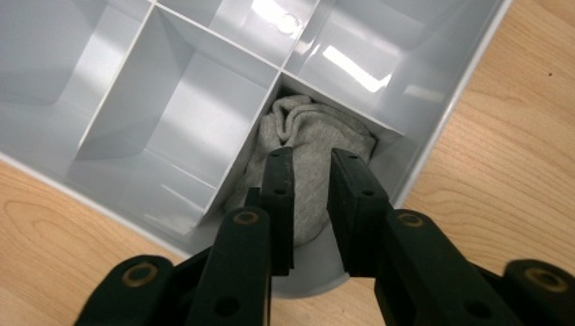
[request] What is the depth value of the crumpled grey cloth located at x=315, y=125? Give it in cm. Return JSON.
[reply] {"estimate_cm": 14}
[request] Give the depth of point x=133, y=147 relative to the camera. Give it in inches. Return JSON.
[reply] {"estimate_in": 7}
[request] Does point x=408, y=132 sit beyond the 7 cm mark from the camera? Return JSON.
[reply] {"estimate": true}
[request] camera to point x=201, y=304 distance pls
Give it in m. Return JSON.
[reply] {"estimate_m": 0.05}
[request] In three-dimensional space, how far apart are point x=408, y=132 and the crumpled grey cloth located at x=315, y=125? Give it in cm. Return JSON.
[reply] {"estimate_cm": 4}
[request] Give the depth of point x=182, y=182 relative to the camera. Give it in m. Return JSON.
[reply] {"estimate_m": 0.17}
